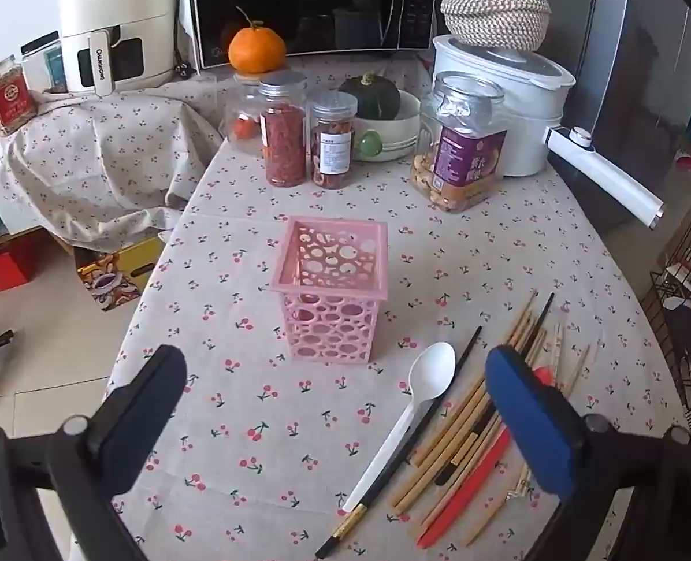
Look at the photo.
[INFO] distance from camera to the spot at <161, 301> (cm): 33.0
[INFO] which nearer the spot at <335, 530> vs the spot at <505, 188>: spot at <335, 530>
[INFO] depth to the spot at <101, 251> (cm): 60.0
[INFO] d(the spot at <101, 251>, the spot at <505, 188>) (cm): 75.4
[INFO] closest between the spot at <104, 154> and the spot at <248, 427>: spot at <248, 427>
